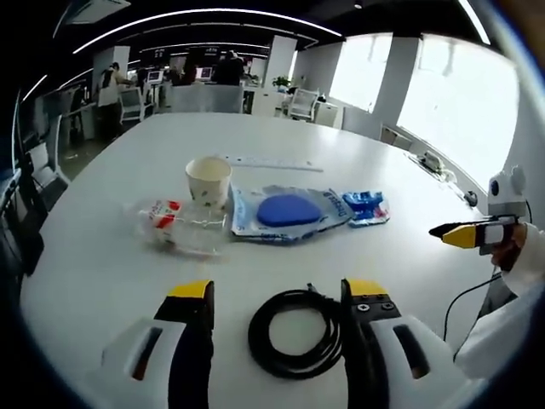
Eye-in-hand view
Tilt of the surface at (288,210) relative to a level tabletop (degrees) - 1°
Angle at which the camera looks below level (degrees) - 39°
